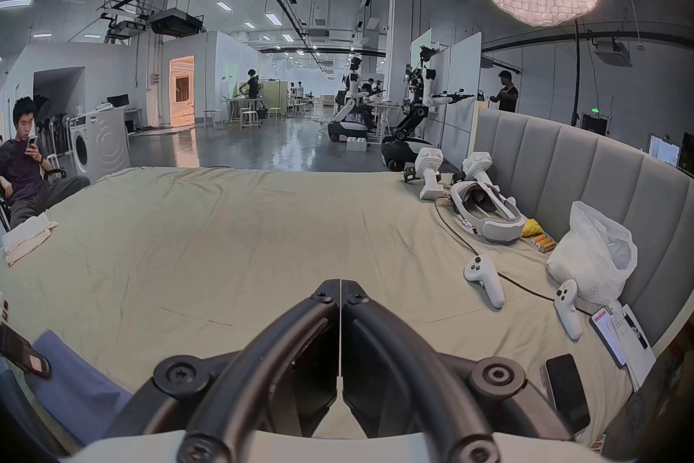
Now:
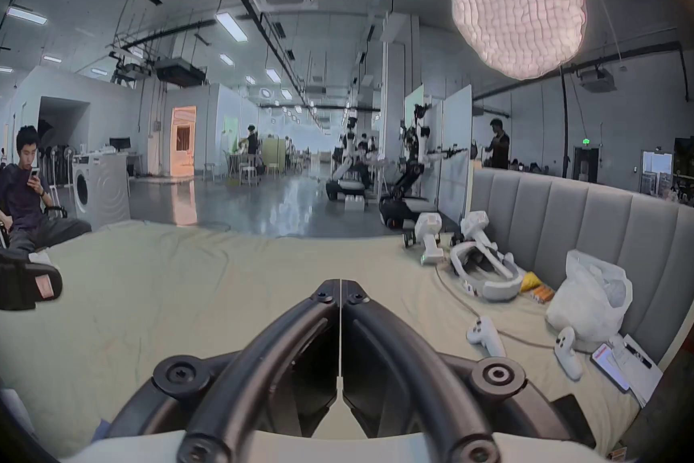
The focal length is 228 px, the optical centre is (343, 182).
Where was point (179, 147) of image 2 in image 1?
[179, 97]
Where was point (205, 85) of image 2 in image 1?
[202, 33]
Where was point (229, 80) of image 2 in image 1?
[228, 27]
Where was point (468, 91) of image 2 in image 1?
[478, 38]
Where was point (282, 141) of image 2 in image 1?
[284, 84]
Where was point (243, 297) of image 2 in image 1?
[235, 227]
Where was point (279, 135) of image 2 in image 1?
[280, 79]
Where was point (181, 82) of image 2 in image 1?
[178, 33]
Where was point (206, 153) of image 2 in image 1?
[206, 101]
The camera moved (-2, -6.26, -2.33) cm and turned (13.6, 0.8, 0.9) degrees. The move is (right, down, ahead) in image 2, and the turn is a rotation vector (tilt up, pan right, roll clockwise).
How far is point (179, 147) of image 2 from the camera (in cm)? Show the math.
In image 1: (179, 97)
Lens distortion: too large to triangulate
Depth ≈ 626.8 cm
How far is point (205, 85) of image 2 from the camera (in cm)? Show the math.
In image 1: (202, 33)
Lens distortion: too large to triangulate
Depth ≈ 595.3 cm
